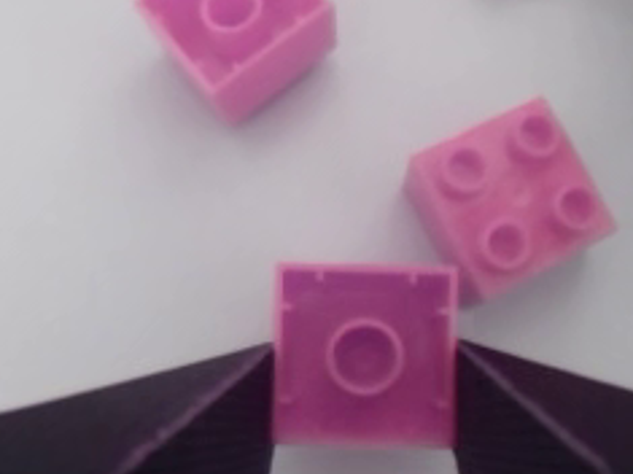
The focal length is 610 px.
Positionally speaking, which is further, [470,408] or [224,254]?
[224,254]

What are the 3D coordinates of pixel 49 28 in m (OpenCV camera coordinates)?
(-0.074, -0.055, 0.148)

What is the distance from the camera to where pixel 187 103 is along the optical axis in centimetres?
14.1

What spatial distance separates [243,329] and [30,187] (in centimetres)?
6.4

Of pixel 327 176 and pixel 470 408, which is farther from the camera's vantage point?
pixel 327 176

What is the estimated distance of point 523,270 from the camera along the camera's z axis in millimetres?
110

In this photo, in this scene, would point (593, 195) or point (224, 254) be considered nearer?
point (593, 195)

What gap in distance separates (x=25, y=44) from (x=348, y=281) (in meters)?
0.113

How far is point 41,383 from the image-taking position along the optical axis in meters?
0.130

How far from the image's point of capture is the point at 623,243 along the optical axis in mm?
128

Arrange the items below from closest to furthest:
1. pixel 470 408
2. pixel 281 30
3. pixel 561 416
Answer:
pixel 561 416 → pixel 470 408 → pixel 281 30

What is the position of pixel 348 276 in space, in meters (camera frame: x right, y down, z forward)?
(0.005, 0.007, 0.102)

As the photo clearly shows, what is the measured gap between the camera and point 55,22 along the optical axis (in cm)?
14.9

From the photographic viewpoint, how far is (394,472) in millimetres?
122

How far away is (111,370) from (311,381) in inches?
2.08

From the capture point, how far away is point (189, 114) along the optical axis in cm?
14.0

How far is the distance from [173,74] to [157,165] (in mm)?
24

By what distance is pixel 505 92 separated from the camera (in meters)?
0.137

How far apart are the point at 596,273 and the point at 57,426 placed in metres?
0.114

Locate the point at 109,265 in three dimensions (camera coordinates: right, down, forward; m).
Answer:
(-0.047, 0.007, 0.134)

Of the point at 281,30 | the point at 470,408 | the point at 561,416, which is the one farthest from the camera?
the point at 281,30

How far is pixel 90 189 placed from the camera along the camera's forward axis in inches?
5.44
